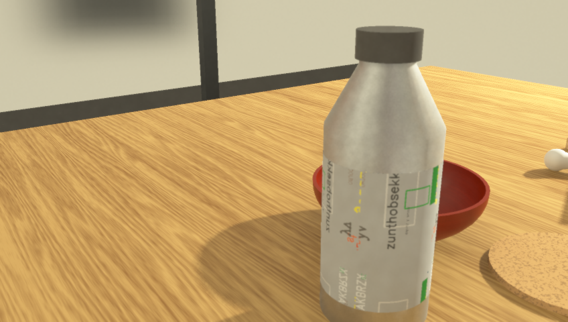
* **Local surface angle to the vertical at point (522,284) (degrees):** 90°
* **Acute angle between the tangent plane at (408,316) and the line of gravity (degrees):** 0°
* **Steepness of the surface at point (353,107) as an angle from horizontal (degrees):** 62°
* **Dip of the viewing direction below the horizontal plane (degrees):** 20°
